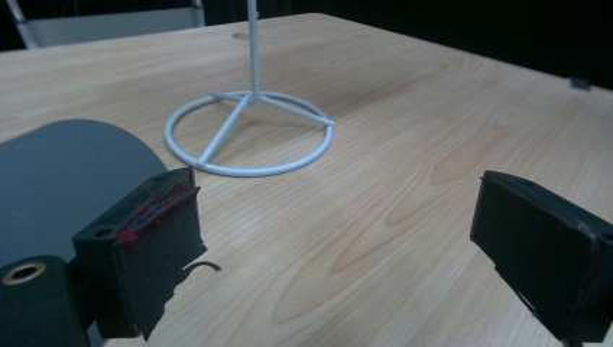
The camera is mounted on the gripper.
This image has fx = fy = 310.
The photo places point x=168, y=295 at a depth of 75 mm.
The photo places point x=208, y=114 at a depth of 284 mm.
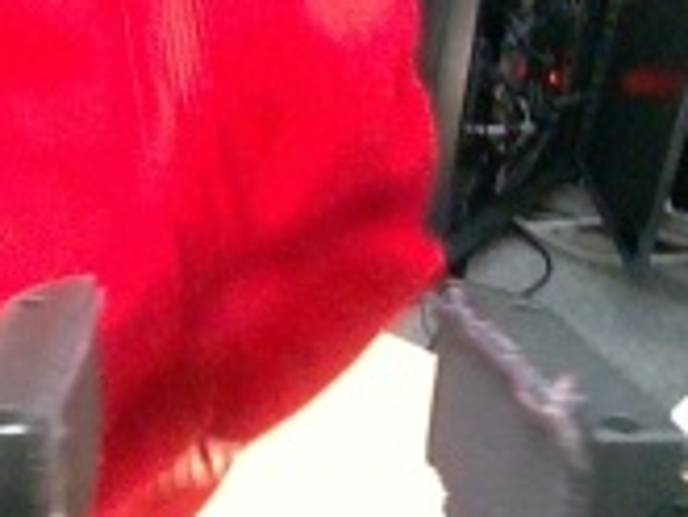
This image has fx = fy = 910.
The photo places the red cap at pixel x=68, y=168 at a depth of 129 mm.
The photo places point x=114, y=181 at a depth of 130 mm.
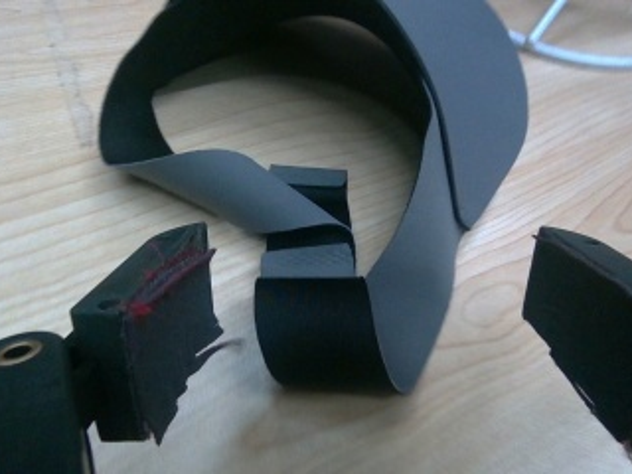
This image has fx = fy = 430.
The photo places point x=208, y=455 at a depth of 113 mm.
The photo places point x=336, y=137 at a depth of 194 mm.
